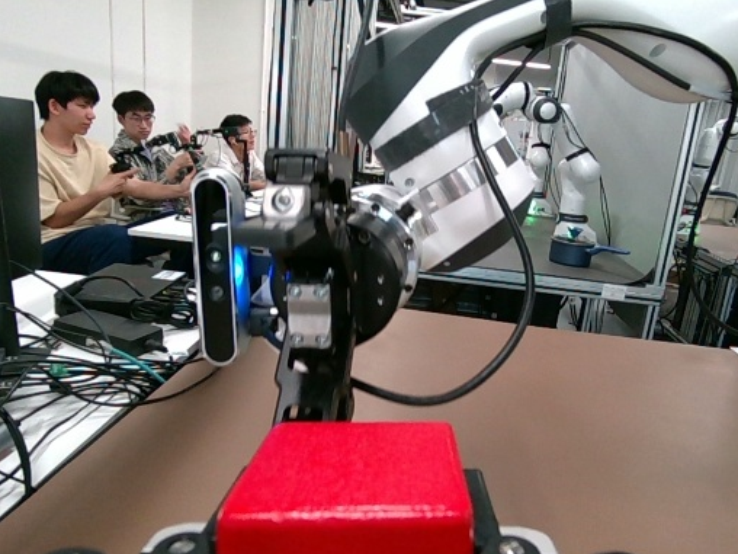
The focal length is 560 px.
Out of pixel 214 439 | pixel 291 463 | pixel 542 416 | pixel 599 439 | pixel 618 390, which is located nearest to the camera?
pixel 291 463

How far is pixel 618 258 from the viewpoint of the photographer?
97.46 inches

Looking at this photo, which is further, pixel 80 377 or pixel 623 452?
pixel 80 377

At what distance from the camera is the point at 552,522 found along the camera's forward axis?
0.65m

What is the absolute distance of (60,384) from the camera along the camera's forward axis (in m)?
0.89

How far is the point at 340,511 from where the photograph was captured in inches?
4.32

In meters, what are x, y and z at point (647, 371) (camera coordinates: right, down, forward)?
(0.592, 0.201, 1.162)

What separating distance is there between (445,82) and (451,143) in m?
0.04

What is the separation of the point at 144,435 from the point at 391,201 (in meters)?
0.57

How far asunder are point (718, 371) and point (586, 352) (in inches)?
11.11

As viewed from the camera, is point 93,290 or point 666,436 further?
point 93,290

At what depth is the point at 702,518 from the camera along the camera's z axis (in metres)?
0.68

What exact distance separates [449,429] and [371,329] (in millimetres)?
224

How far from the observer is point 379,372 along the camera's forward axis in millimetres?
1049

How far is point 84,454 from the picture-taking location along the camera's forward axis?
0.73 meters

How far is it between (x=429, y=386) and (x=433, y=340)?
24.5 centimetres

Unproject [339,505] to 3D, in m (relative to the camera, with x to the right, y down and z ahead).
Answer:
(-0.006, 0.045, 0.111)

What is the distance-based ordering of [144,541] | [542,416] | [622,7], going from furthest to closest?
[542,416]
[144,541]
[622,7]

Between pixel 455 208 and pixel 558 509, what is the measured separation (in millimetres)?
469

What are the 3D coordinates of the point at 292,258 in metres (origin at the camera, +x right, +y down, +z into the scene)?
(-0.042, -0.010, 0.314)

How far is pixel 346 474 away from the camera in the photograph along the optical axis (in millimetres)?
123

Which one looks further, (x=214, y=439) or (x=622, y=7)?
(x=214, y=439)

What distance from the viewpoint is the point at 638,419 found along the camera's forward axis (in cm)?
93.4
